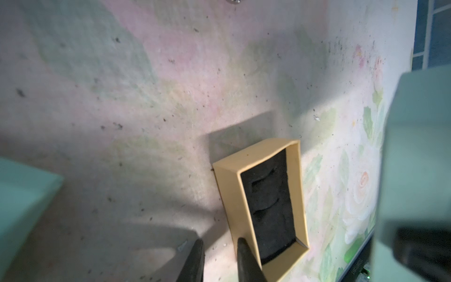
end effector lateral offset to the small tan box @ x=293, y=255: right: 5.2 cm
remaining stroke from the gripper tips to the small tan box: 0.6 cm
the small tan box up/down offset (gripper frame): down: 2.3 cm
